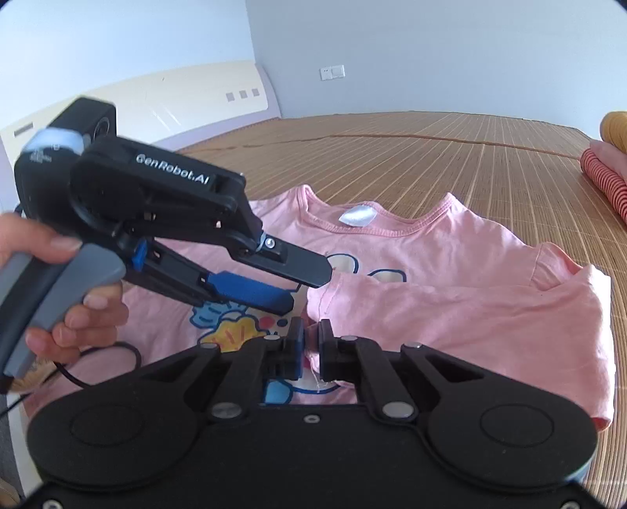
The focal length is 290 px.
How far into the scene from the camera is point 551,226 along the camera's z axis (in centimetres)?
23.3

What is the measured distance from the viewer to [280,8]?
1.454 meters

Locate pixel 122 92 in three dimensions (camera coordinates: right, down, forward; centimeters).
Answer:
(-95.0, -83.6, 106.8)

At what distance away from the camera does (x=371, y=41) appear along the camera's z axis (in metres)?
1.327

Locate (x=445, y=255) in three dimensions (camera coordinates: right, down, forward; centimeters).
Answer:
(10.9, -0.2, 22.0)

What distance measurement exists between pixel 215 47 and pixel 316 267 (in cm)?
201.4

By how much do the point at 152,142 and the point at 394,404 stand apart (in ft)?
5.141

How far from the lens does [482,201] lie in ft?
1.007

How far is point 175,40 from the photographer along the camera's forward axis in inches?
48.85

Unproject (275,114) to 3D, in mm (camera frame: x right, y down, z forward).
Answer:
(-253, -1012, 1881)

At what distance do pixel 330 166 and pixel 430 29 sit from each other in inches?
53.26

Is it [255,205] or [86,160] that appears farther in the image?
[255,205]

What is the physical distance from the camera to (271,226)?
1.061 ft

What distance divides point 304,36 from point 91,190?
6.620 ft

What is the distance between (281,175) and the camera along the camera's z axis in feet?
1.704

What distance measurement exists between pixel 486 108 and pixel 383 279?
5.041ft

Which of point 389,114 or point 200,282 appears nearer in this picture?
point 200,282

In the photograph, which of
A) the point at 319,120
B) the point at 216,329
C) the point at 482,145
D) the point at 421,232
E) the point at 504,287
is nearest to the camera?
the point at 504,287

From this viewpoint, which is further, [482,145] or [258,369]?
[482,145]

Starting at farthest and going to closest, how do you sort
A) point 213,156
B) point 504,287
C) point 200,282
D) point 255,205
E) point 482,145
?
point 213,156 > point 482,145 > point 255,205 > point 504,287 > point 200,282

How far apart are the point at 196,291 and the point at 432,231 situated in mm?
204

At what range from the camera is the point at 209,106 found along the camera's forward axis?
4.851ft

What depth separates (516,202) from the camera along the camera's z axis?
0.292 metres
